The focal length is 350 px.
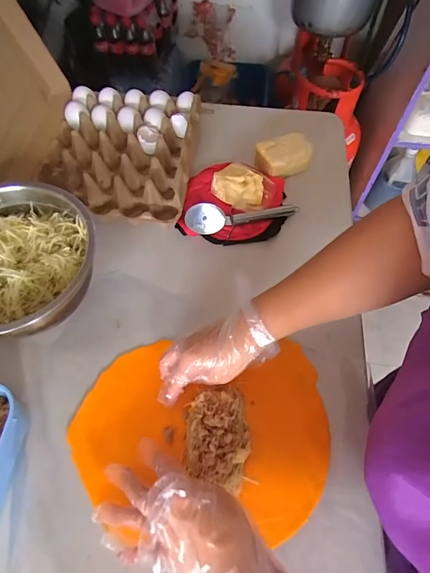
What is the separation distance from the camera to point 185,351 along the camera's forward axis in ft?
1.26

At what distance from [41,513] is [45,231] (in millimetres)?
324

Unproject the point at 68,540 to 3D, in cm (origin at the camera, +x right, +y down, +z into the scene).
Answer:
(-15.1, 26.2, 36.5)

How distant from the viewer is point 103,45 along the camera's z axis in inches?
45.56

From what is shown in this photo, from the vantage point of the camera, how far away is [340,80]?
111.9 centimetres

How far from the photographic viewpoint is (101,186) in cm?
58.4

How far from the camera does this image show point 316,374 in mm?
451

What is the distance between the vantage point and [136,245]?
1.756 ft

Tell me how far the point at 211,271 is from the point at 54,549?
1.239 ft

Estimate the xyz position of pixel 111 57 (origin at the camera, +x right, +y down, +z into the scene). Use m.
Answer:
(-0.350, -0.775, 1.198)

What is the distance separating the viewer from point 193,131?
595 mm

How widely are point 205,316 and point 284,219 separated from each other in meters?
0.20

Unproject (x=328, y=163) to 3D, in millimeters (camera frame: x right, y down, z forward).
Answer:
(263, -285, 821)

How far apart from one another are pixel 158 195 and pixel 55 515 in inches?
16.99

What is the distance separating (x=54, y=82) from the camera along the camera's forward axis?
65.6 cm

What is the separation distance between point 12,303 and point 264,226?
36.1 cm

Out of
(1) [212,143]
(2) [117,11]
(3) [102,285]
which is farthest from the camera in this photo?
(2) [117,11]

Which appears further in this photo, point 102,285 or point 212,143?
point 212,143

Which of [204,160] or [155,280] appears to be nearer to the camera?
[155,280]

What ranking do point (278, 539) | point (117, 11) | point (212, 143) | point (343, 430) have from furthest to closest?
point (117, 11), point (212, 143), point (343, 430), point (278, 539)

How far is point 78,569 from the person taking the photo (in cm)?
35.7

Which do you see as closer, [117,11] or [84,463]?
[84,463]

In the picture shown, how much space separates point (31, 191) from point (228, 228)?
280mm
